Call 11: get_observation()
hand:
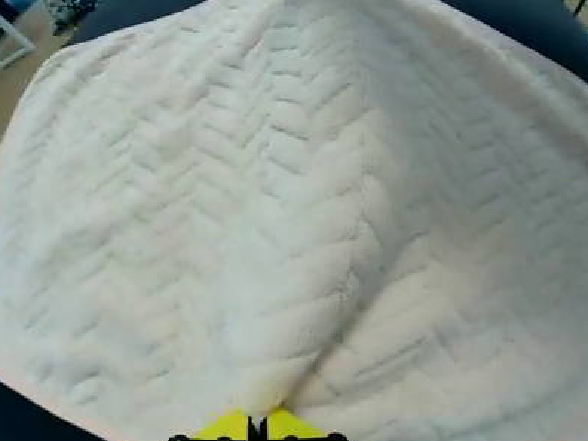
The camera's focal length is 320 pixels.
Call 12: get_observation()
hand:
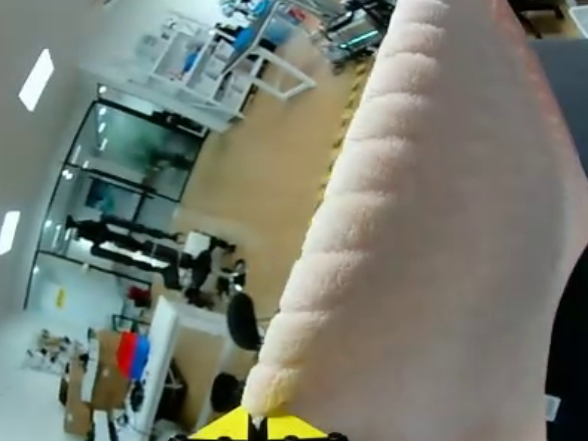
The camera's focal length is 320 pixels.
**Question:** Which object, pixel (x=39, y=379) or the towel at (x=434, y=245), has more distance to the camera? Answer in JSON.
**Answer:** {"value": "pixel (x=39, y=379)"}

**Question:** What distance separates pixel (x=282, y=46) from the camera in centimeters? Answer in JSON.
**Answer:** {"value_cm": 359.8}

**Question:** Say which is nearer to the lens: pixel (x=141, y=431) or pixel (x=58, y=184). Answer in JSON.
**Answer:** {"value": "pixel (x=141, y=431)"}

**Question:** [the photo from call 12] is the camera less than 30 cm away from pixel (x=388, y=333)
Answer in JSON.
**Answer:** {"value": true}

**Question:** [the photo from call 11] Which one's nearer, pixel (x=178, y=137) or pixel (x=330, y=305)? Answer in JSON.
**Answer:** {"value": "pixel (x=330, y=305)"}

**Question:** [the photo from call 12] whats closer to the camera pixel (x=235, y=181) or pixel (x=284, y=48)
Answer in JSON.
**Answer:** {"value": "pixel (x=235, y=181)"}

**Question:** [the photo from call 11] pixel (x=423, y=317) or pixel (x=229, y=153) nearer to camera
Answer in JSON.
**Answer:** {"value": "pixel (x=423, y=317)"}

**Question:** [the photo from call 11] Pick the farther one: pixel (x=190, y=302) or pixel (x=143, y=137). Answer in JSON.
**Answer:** {"value": "pixel (x=143, y=137)"}

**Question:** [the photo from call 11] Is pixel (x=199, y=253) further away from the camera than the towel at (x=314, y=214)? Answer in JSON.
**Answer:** {"value": true}

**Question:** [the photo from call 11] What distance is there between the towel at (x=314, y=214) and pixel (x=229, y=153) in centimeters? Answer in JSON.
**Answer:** {"value_cm": 6.5}

